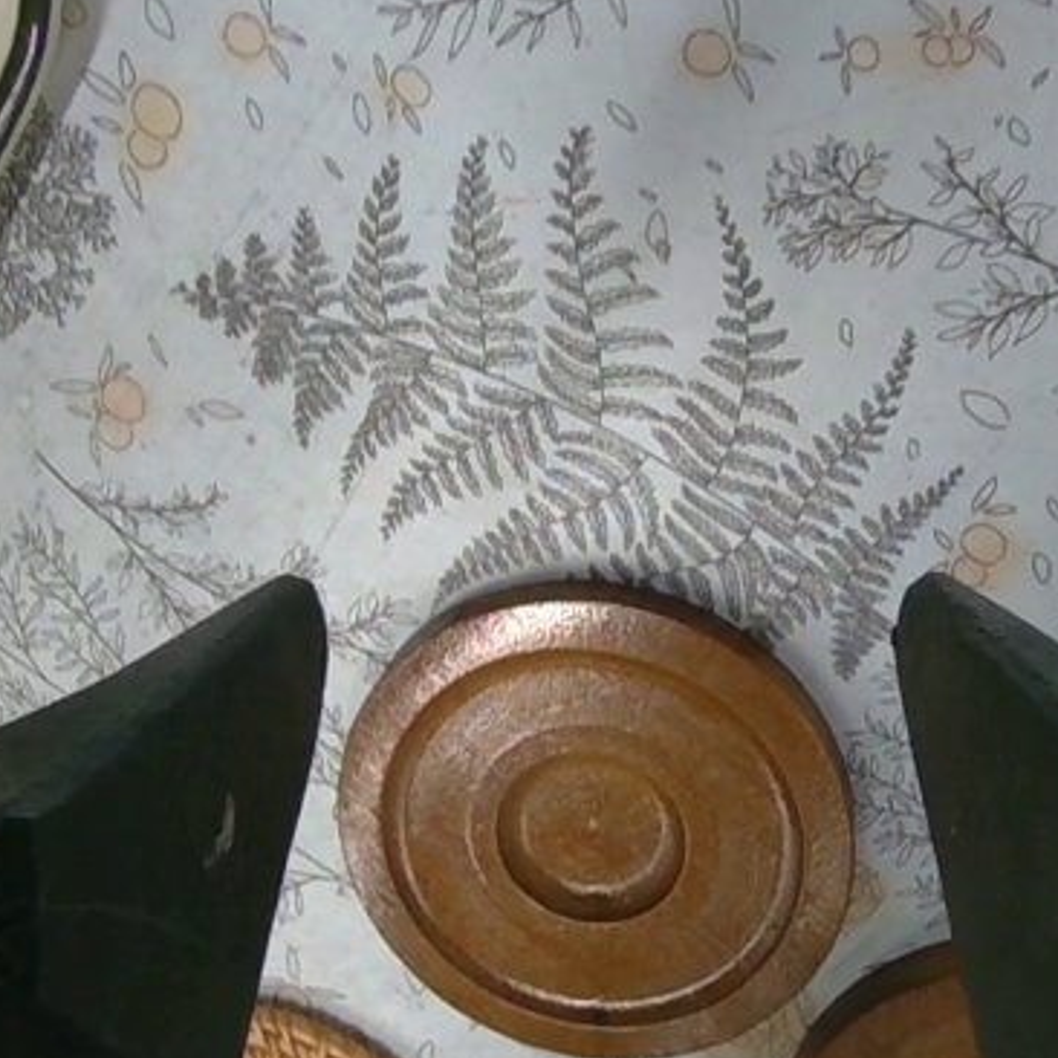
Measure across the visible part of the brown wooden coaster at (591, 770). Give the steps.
Real size ≈ 10.8 cm
Edges: (342, 820), (848, 820)
Apparent size = 848 − 342 = 506 px
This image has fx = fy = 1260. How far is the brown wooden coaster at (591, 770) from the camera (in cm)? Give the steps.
Depth = focal length × real size / apparent size = 1260 × 10.8 / 506 = 26.9 cm
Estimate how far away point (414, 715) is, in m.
0.261
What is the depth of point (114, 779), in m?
0.088
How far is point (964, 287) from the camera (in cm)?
23.0
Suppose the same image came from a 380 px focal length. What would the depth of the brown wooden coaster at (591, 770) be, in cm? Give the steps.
Depth = focal length × real size / apparent size = 380 × 10.8 / 506 = 8.1 cm
